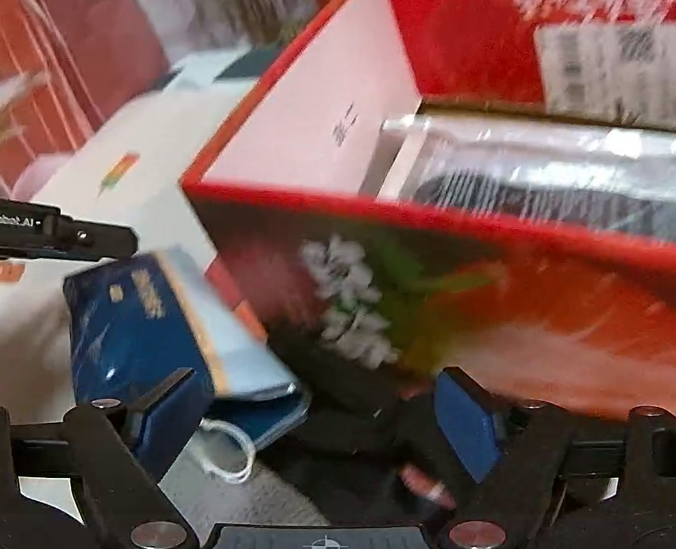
Taking the spot at pixel [405, 27] as the closer one, how much farther is the spot at pixel [50, 103], in centimetres? Say it as you would aloud.
Twelve centimetres
Taking the spot at pixel [271, 315] as the closer one, how much farther is the spot at pixel [382, 172], in centimetres? Say it as you would aloud.
Eight centimetres
Taking the spot at pixel [561, 444] as the closer one, how much farther is the spot at pixel [590, 141], in centimetres? Say it as you would aloud.
Twenty-one centimetres
The spot at pixel [656, 59] is how far from the camera, in centimetres? Say it as you would aloud.
Twenty-eight centimetres
I want to know how far the spot at pixel [656, 59] is from the spot at pixel [50, 103]. Measure in centimetres. Say it as you would aloud.
Fifty-two centimetres
Could you tell me how far apart the spot at pixel [271, 315] and the spot at pixel [561, 444] really are, in centimetres? Say it as you would aloud.
Eighteen centimetres
